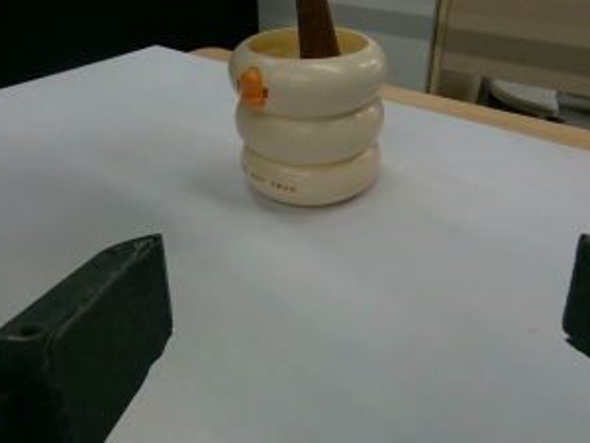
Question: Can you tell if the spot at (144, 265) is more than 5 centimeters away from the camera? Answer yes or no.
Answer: Yes

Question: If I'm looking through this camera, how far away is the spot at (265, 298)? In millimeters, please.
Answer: 232 millimeters

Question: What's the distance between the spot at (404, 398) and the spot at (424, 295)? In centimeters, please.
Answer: 6.4 centimeters

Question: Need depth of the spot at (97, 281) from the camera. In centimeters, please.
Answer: 7.2 centimeters

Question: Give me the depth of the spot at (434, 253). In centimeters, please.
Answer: 25.3 centimeters

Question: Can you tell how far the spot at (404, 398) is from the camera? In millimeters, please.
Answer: 180 millimeters

